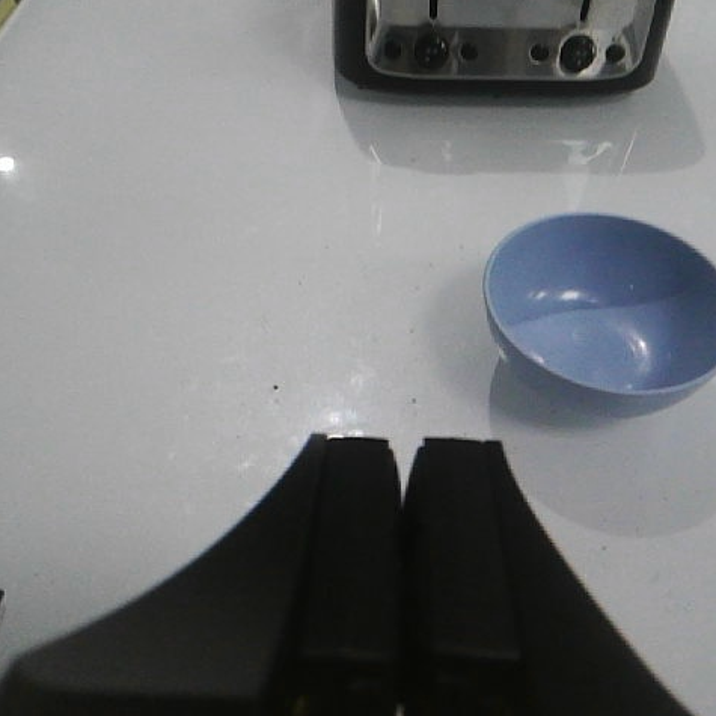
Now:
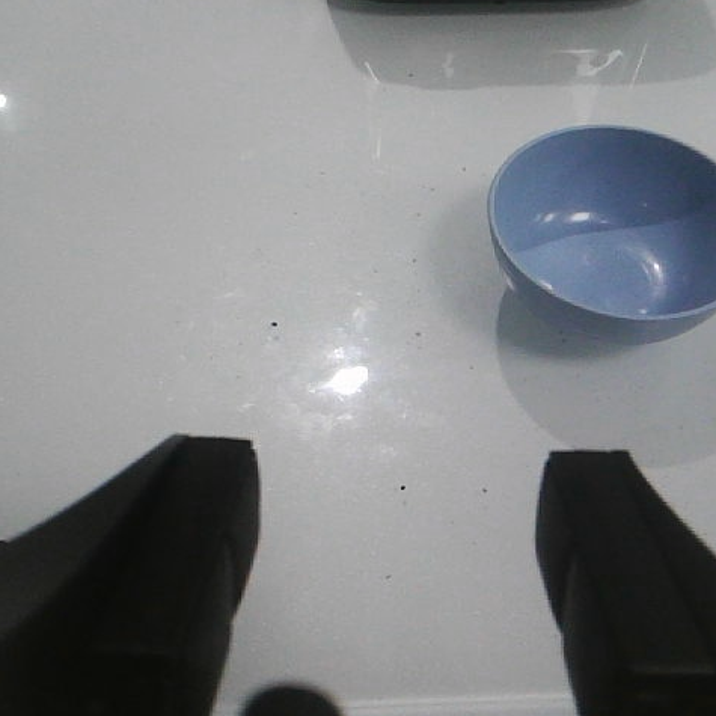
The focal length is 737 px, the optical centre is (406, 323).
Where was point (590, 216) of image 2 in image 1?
[579, 295]
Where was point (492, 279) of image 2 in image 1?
[486, 351]
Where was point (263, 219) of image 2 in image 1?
[268, 287]
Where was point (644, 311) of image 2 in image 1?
[630, 385]
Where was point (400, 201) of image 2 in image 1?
[399, 274]
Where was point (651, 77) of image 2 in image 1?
[638, 168]
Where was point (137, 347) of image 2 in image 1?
[142, 406]
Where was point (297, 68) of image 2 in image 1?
[307, 149]
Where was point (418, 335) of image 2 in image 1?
[413, 402]
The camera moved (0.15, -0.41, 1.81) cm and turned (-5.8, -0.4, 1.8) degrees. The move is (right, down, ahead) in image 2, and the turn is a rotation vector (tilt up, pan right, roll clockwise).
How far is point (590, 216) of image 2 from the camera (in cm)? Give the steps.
In image 1: (579, 295)
Lens distortion: small
With the camera's turn undone = (579, 295) rotated by (5.8, 0.4, -1.8) degrees = (584, 214)
Shift in x = 584 − 590 = -6 px, too small to triangulate
Estimated depth ≈ 43.4 cm
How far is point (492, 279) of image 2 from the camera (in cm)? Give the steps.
In image 1: (486, 351)
Lens distortion: small
With the camera's turn undone = (486, 351) rotated by (5.8, 0.4, -1.8) degrees = (491, 274)
Shift in y = 274 − 279 = -5 px, too small to triangulate
Estimated depth ≈ 41.9 cm
